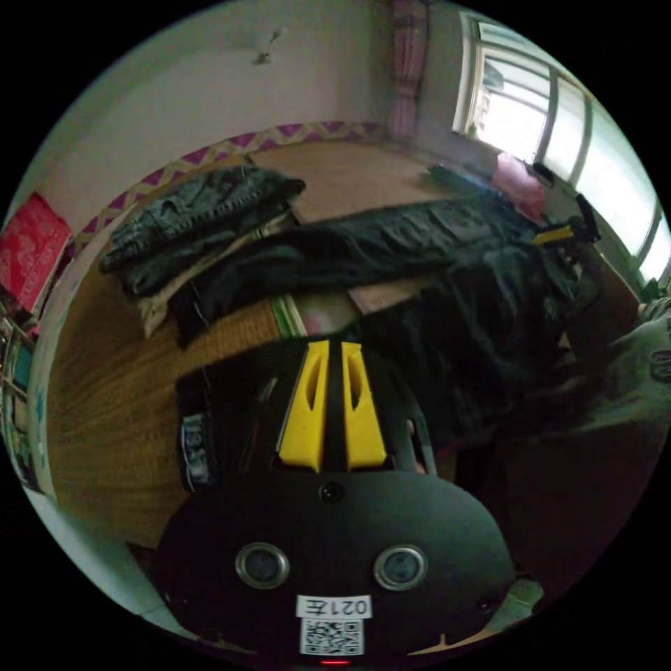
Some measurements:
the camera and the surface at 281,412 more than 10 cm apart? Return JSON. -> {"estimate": false}
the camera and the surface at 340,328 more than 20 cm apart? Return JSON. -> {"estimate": true}
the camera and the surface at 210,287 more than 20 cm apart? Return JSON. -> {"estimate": true}
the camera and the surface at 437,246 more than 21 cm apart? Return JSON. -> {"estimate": true}
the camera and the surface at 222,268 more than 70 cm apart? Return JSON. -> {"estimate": false}
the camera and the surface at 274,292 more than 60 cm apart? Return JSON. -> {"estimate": false}
